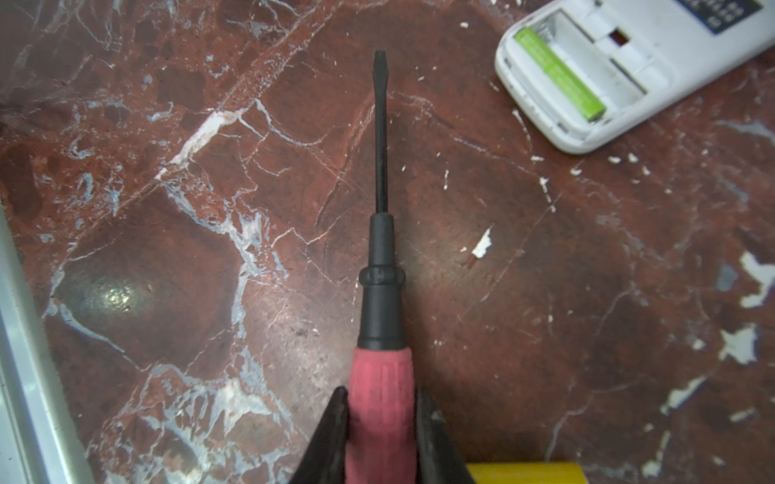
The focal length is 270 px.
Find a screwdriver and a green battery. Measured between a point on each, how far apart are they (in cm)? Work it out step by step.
Screwdriver: pixel (380, 449), depth: about 7.4 cm
Green battery: pixel (590, 106), depth: about 9.1 cm
Offset in the image plane: about 11.9 cm
Depth offset = 9.1 - 7.4 = 1.7 cm
Distance = sqrt(offset in the image plane^2 + depth offset^2) = sqrt(11.9^2 + 1.7^2) = 12.0 cm
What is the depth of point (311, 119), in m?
0.129
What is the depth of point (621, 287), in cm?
9.6
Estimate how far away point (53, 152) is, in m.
0.152
